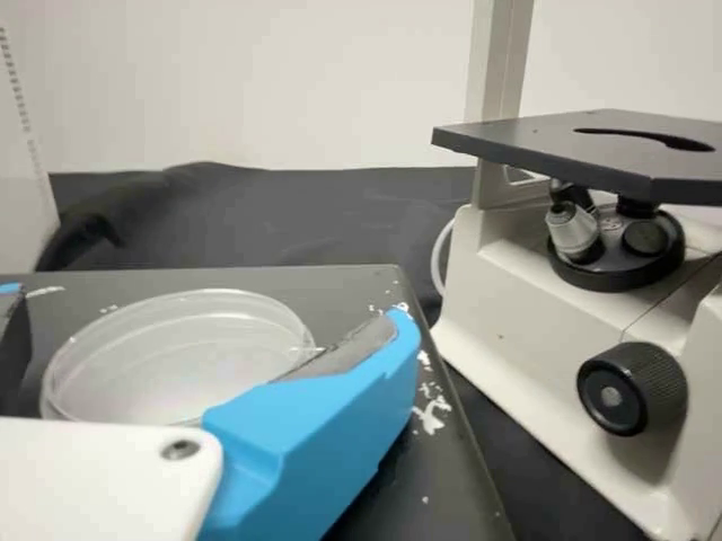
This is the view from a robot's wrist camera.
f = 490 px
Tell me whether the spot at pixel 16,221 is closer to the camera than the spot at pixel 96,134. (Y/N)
Y
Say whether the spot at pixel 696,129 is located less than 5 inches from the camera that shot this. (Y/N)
N
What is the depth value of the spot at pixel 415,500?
5.1 inches
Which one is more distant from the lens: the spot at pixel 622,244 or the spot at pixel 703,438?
the spot at pixel 622,244
